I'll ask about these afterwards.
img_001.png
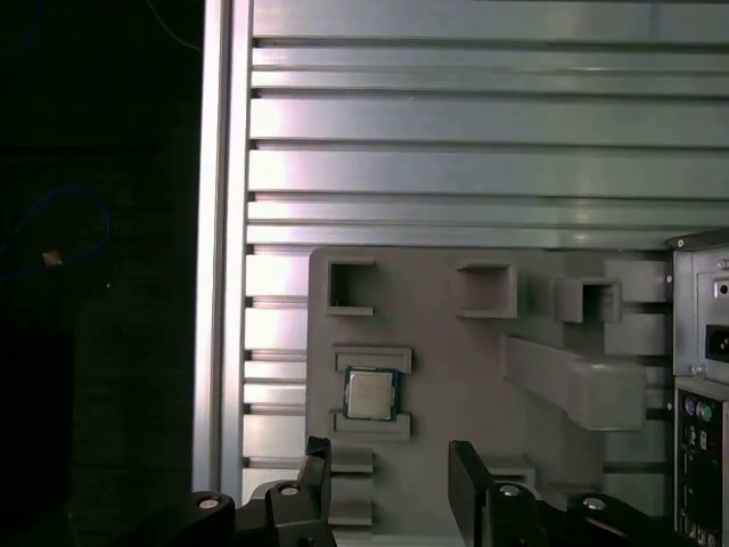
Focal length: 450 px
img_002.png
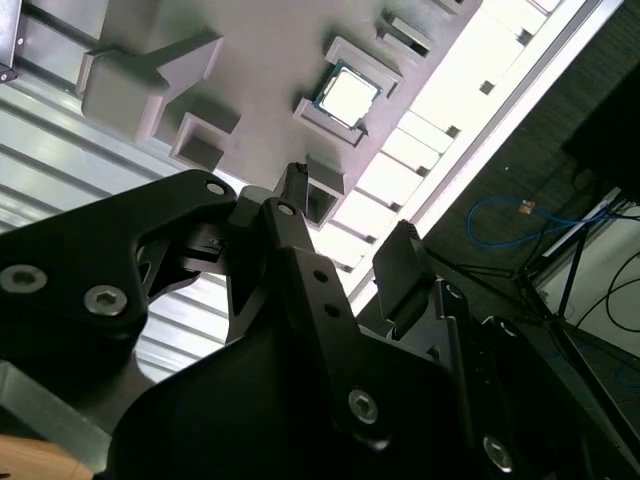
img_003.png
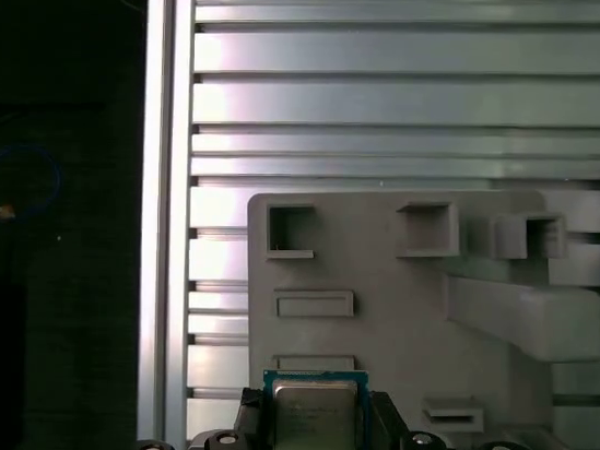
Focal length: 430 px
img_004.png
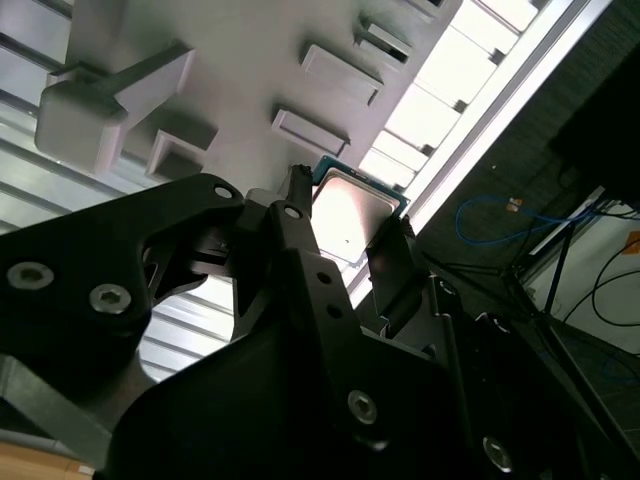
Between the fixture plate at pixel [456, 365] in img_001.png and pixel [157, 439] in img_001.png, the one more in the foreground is the fixture plate at pixel [456, 365] in img_001.png.
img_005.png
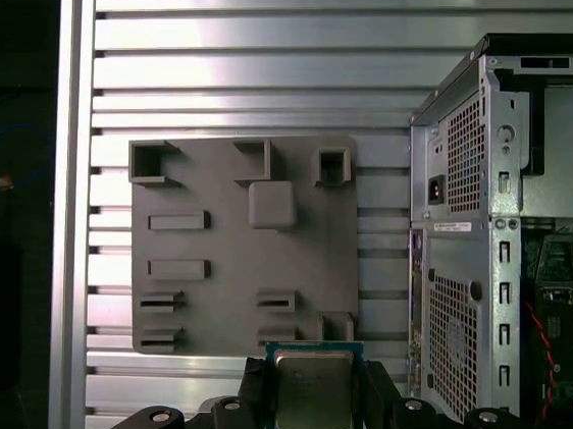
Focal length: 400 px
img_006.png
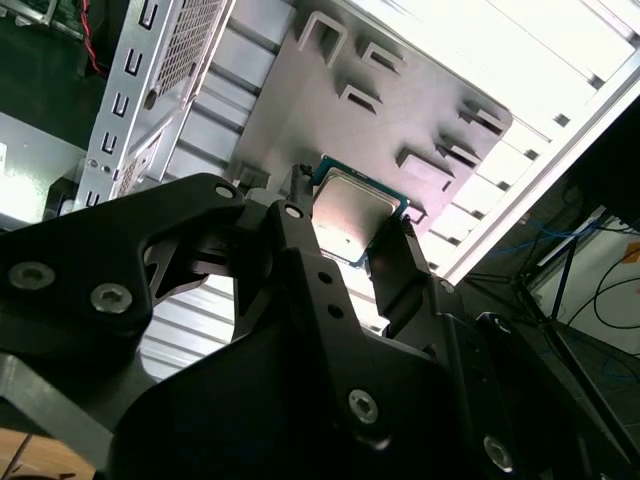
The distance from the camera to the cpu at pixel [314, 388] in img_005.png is 5.9 in.
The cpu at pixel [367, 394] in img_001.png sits 12.4 in from the camera.
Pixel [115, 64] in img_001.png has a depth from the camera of 47.4 in.
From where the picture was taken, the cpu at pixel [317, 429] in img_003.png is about 5.8 in away.
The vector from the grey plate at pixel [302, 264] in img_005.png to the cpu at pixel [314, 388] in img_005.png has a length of 9.3 in.
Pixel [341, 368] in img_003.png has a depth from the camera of 11.9 in.
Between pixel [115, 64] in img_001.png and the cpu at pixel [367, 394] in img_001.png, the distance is 51.1 in.
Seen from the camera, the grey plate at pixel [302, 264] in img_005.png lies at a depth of 15.1 in.
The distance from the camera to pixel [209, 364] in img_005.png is 15.4 in.
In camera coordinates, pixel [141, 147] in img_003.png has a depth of 46.9 in.
